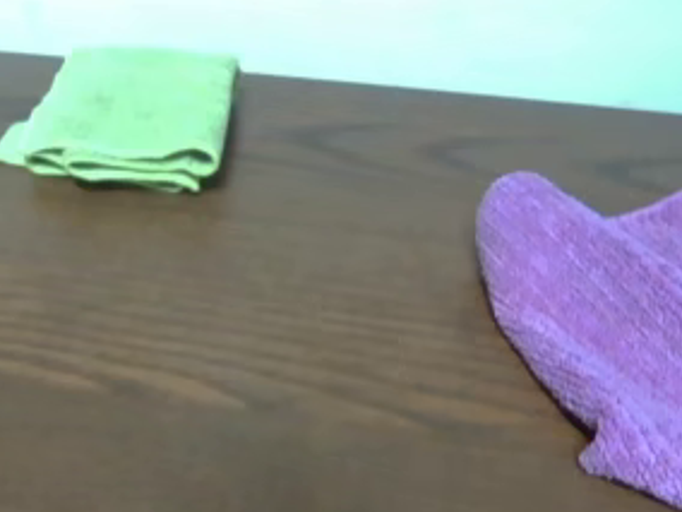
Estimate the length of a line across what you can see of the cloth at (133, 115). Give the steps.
True size: about 11.7 cm
Edges: (39, 103), (227, 127)
Apparent size = sqrt((227 - 39)^2 + (127 - 103)^2) = 190 px
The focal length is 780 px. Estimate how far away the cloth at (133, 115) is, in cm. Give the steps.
Depth = focal length * true size / apparent size = 780 * 11.7 / 190 = 48.0 cm
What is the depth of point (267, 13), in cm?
58.6
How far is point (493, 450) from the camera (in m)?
0.315
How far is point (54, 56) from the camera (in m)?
0.600
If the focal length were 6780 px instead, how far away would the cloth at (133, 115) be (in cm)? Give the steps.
Depth = focal length * true size / apparent size = 6780 * 11.7 / 190 = 417.5 cm
